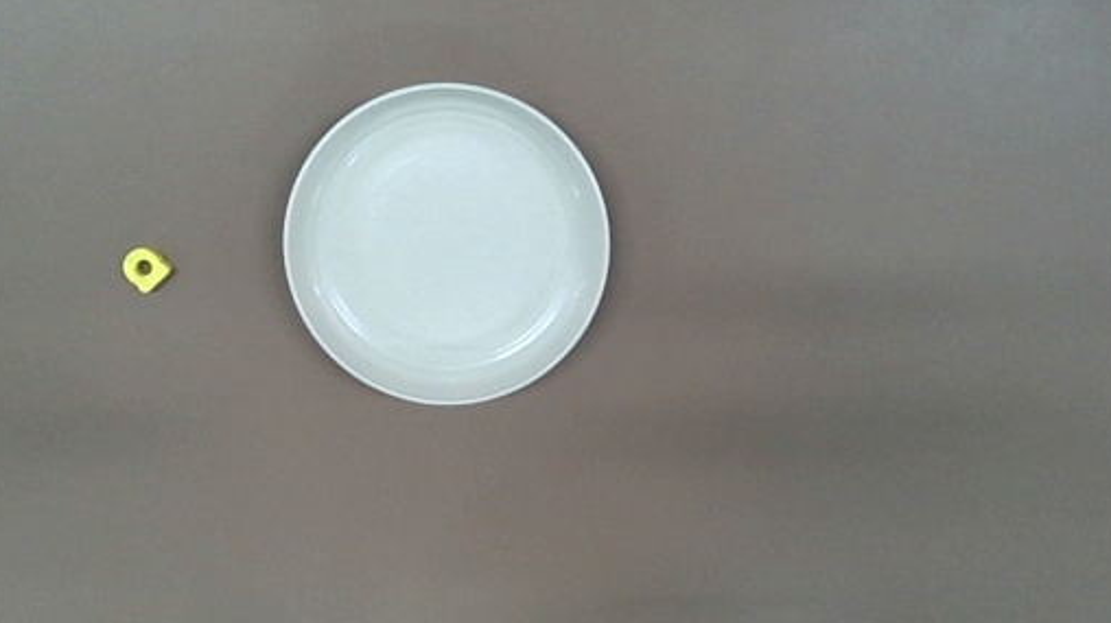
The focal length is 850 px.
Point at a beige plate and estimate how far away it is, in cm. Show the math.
Location: (447, 243)
Endpoints: (331, 129), (562, 359)
Apparent size = √((562 - 331)² + (359 - 129)²) = 326 px
Actual size ≈ 19.9 cm
Distance from the camera = focal length · actual size / apparent size = 850 · 19.9 / 326 = 51.9 cm
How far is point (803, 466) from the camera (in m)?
0.585
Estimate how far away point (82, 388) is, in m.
0.567
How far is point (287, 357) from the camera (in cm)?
56.2
